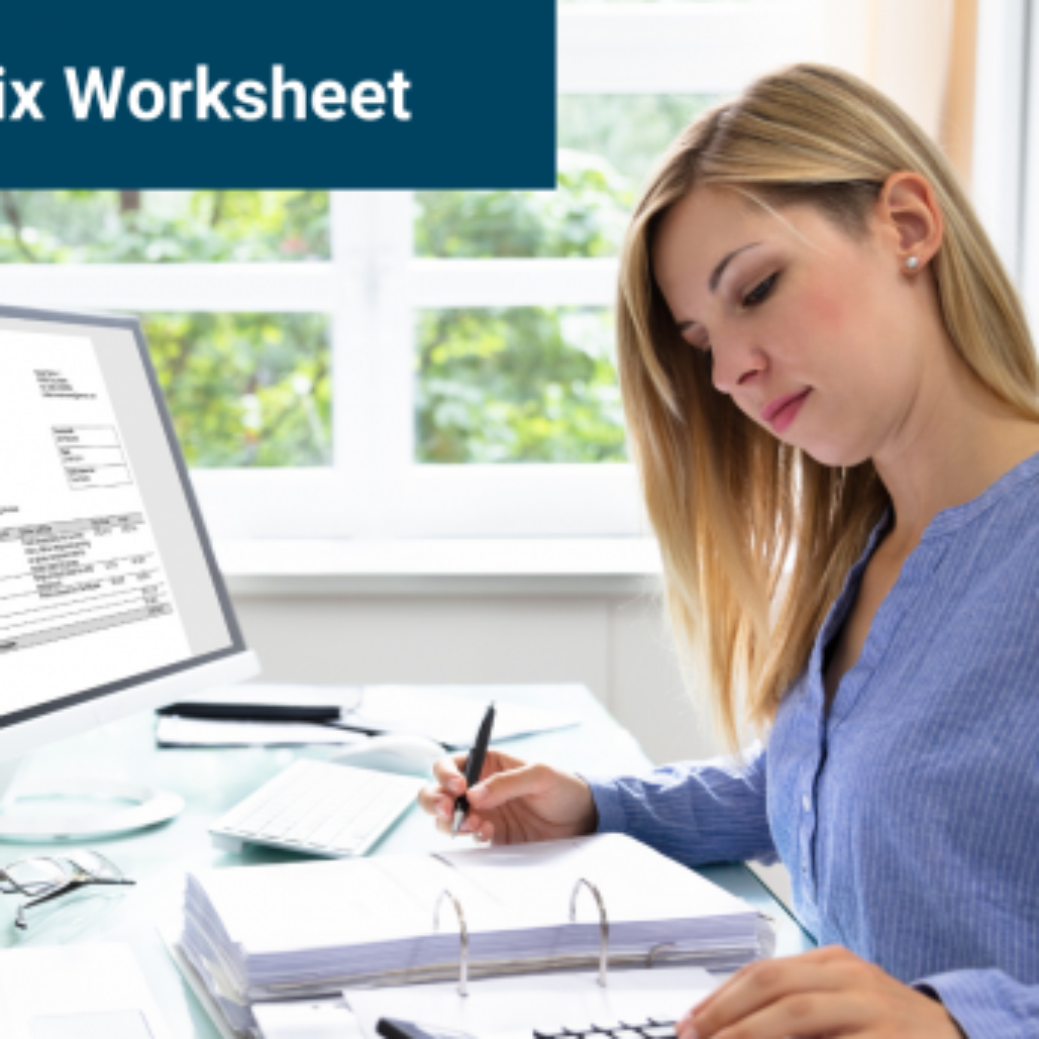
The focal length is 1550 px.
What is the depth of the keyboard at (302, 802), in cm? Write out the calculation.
Endpoints: (211, 828), (420, 780)
Physical size ≈ 17.6 cm
Size in pixels = √((420 − 211)² + (828 − 780)²) = 214 px
Distance = focal length × physical size / size in pixels = 1550 × 17.6 / 214 = 127.5 cm
